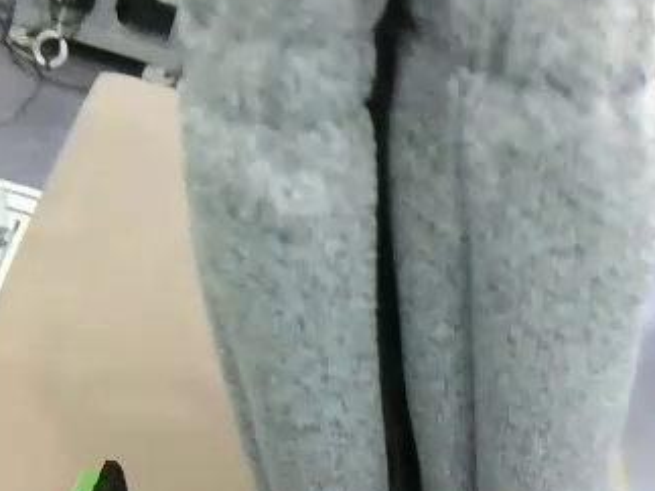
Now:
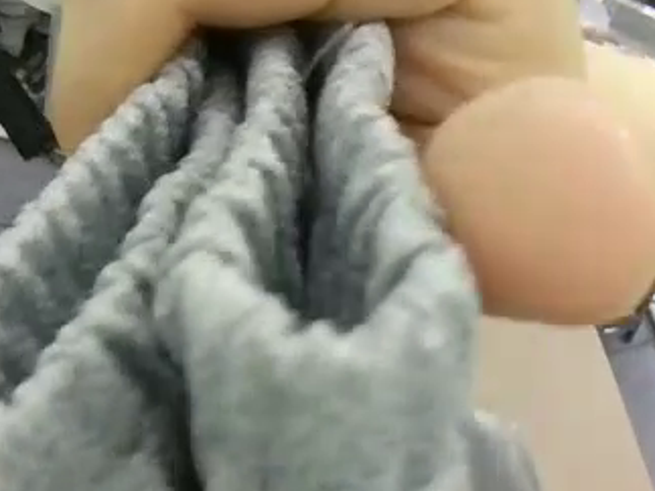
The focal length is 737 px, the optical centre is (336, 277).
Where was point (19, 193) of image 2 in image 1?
out of view
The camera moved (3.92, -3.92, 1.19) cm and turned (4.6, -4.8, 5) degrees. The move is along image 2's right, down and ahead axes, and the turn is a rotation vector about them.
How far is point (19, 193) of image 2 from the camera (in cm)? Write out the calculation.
Same point in image 1: out of view, so can't triangulate
Depth by eye ≈ 214.6 cm
